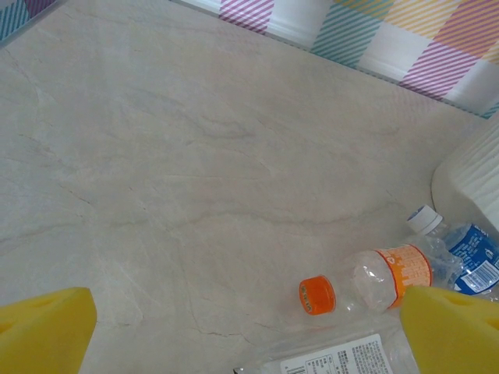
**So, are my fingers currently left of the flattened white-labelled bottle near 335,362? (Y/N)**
Y

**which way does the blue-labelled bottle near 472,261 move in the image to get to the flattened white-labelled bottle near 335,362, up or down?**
down

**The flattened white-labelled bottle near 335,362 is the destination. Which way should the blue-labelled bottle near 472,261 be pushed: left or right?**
left

